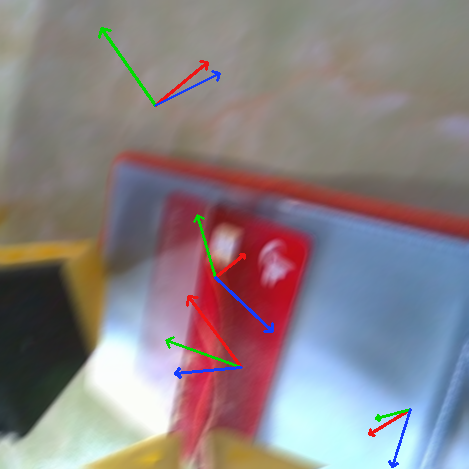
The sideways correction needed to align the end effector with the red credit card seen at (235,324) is 1.4 centimeters right.
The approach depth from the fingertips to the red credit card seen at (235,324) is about 5.5 centimeters.
